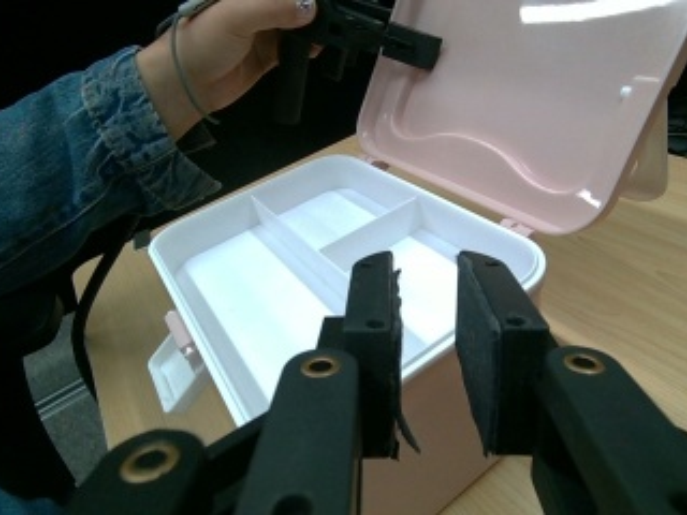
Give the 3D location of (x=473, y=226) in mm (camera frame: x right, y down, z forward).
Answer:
(73, -17, 256)

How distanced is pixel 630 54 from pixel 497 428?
24.8cm

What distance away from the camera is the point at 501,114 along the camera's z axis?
299 millimetres

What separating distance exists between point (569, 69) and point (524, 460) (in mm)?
235

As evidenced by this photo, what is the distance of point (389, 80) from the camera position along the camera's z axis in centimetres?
37.5

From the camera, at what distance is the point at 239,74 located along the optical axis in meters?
0.374

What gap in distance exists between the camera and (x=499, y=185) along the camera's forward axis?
288 mm

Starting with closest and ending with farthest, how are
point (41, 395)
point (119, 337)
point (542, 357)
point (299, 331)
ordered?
point (542, 357)
point (299, 331)
point (119, 337)
point (41, 395)

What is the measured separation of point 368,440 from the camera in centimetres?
7.9

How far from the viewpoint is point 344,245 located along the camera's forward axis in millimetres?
280

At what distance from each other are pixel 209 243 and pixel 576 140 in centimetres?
25.0

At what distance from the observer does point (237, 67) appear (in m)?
0.365

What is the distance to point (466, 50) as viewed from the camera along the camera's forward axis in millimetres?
325

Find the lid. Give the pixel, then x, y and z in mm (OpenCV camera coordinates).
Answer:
(533, 97), at (119, -100, 282)

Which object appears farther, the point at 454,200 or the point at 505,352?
the point at 454,200

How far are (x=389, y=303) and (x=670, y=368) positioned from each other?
0.299 meters

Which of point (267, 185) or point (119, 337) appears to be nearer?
point (267, 185)

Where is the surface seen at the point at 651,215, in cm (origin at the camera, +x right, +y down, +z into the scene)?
(29.0, -4.0, 41.2)
